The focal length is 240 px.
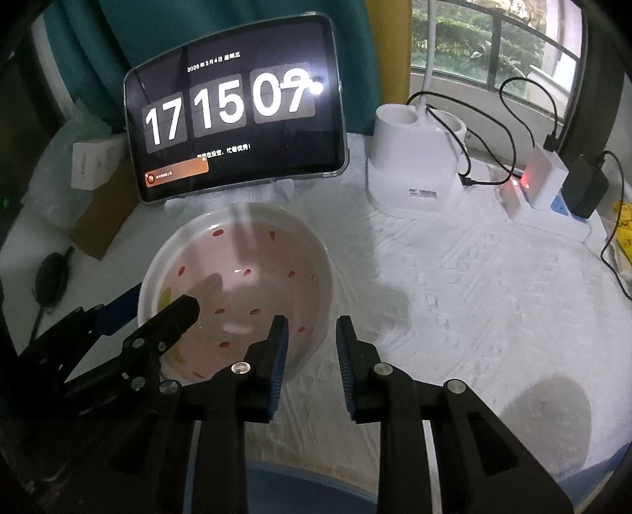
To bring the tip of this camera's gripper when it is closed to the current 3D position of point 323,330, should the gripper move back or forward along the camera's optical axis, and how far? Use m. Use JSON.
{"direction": "back", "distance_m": 0.026}

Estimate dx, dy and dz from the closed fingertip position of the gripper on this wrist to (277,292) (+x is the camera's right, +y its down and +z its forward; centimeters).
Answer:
(-2.6, -1.1, 4.3)

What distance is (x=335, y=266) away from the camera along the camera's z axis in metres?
0.19

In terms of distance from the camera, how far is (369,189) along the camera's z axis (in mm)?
218

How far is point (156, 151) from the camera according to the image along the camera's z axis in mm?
213

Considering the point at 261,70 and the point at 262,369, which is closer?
the point at 262,369

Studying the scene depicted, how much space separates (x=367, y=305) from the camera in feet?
0.55

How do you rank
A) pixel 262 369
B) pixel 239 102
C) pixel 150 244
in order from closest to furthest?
pixel 262 369
pixel 239 102
pixel 150 244

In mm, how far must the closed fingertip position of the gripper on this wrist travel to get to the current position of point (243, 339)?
60

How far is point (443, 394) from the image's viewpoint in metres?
0.06

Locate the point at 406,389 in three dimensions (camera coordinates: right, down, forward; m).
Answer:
(0.029, 0.041, 0.063)

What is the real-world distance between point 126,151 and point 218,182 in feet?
0.47

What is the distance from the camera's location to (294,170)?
228mm

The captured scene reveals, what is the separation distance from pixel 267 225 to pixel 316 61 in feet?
0.55

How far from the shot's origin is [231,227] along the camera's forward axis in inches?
6.40

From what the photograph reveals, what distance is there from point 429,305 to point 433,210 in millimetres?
92

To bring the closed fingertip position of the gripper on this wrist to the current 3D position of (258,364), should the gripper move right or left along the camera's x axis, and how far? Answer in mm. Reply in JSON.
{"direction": "left", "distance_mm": 20}

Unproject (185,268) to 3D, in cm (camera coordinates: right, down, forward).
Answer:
(-9.0, 0.7, 15.5)

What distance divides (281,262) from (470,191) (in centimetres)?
21.4

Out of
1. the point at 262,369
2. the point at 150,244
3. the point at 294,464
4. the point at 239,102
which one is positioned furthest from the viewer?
the point at 150,244

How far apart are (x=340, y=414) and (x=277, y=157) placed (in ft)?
0.73

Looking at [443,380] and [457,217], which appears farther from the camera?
[457,217]

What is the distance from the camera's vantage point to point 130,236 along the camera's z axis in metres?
0.24

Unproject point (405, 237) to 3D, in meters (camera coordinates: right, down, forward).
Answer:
(0.078, -0.017, 0.195)

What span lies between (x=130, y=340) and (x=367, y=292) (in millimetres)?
153

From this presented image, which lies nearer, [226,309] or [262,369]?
[262,369]

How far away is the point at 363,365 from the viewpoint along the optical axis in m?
0.08
